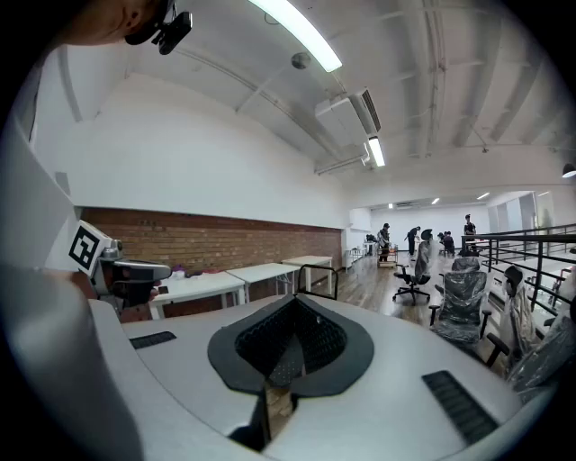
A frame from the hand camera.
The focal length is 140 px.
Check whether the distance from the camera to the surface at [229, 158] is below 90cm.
No
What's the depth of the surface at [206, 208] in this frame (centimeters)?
Somewhere near 134.3cm.
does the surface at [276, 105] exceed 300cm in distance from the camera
No
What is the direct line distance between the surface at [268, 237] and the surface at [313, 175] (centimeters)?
I'd say 190.5cm.
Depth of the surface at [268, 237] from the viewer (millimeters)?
Depth: 2155mm.
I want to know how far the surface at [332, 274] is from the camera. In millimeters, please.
It's roughly 3727mm from the lens.
